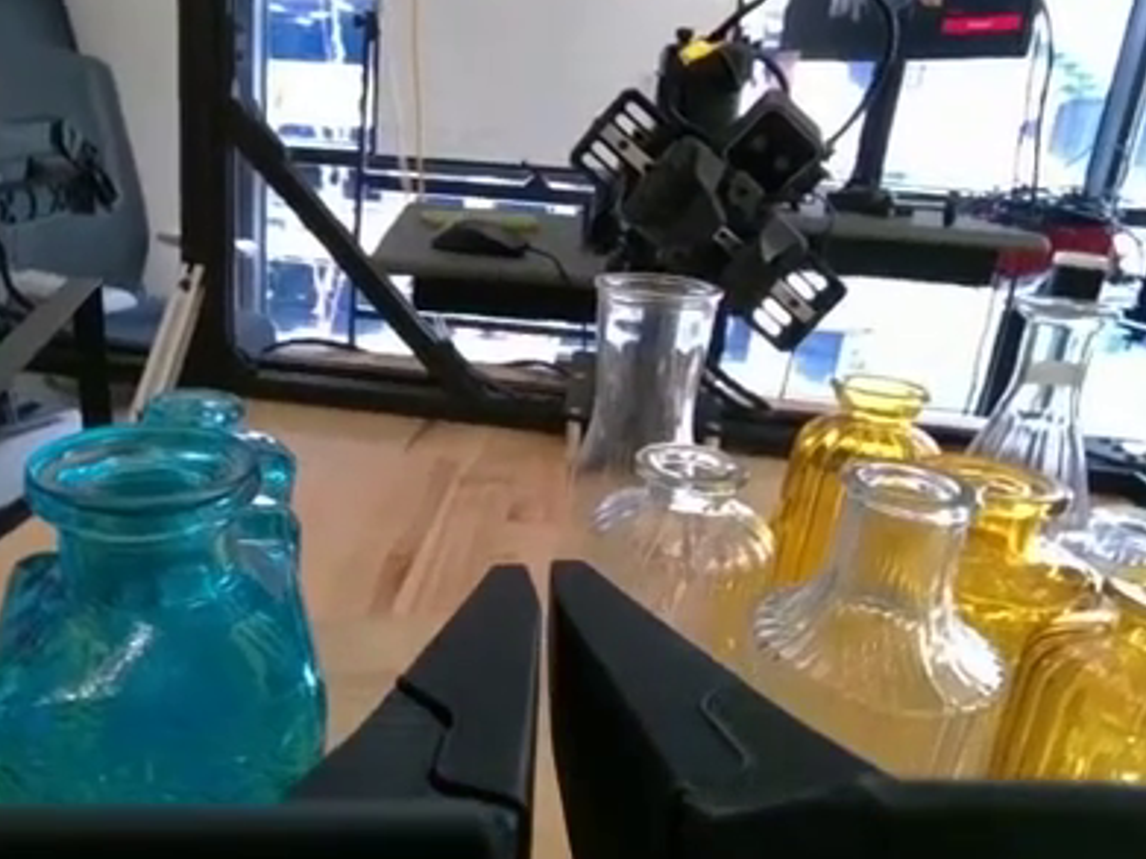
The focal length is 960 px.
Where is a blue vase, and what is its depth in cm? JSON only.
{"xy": [148, 702], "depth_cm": 17.6}
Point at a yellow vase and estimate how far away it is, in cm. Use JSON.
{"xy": [1027, 584], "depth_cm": 28.1}
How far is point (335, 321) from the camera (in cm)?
88.5
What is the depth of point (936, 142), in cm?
210.5
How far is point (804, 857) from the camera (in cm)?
4.4
